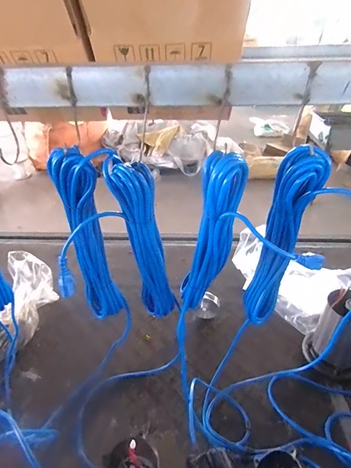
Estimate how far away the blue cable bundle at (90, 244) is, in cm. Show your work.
Edge pixels: (79, 151), (92, 311)
Physical span ≈ 27.7 cm
Span in pixels = √((92 - 79)² + (311 - 151)²) = 161 px
Focal length ≈ 310 px
Depth = focal length · physical span / span in pixels = 310 · 27.7 / 161 = 53.3 cm
